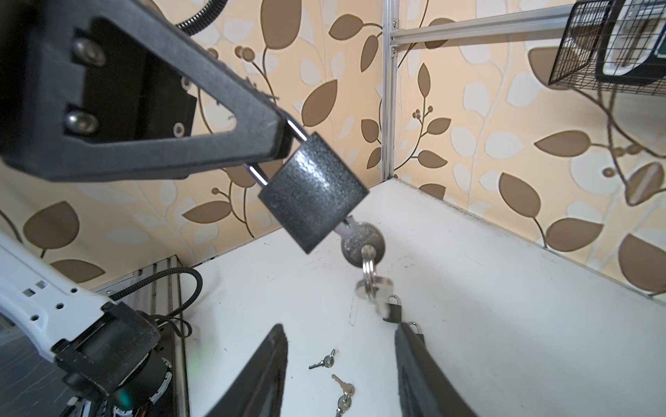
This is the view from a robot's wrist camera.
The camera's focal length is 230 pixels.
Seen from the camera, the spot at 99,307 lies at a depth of two hundred eighty millimetres.
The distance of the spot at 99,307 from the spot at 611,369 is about six hundred eighty-five millimetres.
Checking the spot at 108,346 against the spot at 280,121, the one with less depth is the spot at 280,121.
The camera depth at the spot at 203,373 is three hundred seventy-one millimetres.
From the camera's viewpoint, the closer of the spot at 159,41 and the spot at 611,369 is the spot at 159,41.
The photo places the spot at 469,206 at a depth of six hundred eighty-four millimetres.
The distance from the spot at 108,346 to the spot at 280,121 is three hundred sixty-four millimetres.
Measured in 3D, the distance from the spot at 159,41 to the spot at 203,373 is four hundred fifty-four millimetres.
